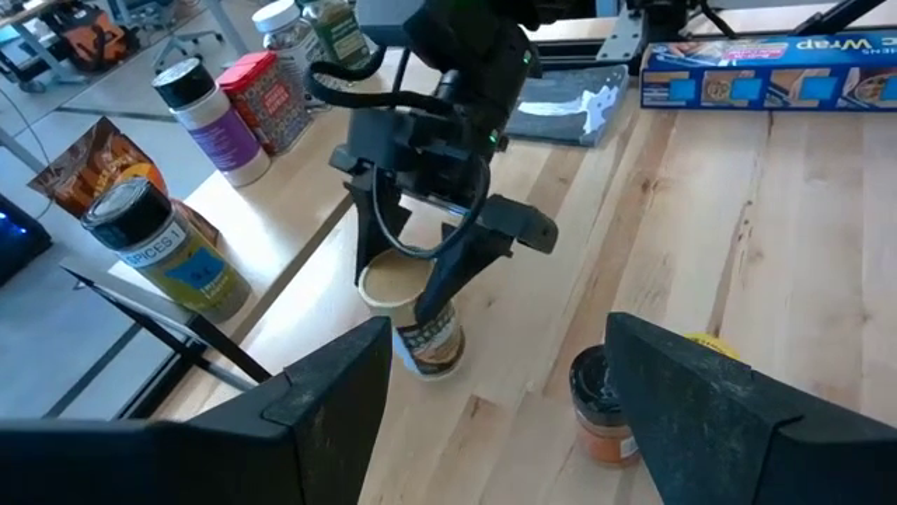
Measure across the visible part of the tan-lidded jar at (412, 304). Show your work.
Real size ~ 11.3 cm
Opposite edges: (381, 254), (452, 369)
Size in pixels = sqrt((452 - 381)**2 + (369 - 254)**2) = 135 px
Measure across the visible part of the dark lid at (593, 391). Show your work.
Real size ~ 4.3 cm
Opposite edges: (582, 353), (603, 425)
Size in pixels = sqrt((603 - 582)**2 + (425 - 353)**2) = 75 px
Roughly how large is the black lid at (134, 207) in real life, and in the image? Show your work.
Real size ~ 4.1 cm
Opposite edges: (101, 240), (155, 187)
Size in pixels = sqrt((155 - 101)**2 + (240 - 187)**2) = 76 px
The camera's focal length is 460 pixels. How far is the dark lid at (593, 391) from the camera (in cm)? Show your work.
Distance from the camera = focal length * real size / size in pixels = 460 * 4.3 / 75 = 26.4 cm
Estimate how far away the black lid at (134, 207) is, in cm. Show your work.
Distance from the camera = focal length * real size / size in pixels = 460 * 4.1 / 76 = 24.8 cm
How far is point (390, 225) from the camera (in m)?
0.351
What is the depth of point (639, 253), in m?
0.443
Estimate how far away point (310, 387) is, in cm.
7.1
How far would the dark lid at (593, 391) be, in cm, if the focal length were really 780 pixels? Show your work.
Distance from the camera = focal length * real size / size in pixels = 780 * 4.3 / 75 = 44.7 cm
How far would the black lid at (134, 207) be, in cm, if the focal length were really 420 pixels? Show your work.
Distance from the camera = focal length * real size / size in pixels = 420 * 4.1 / 76 = 22.7 cm
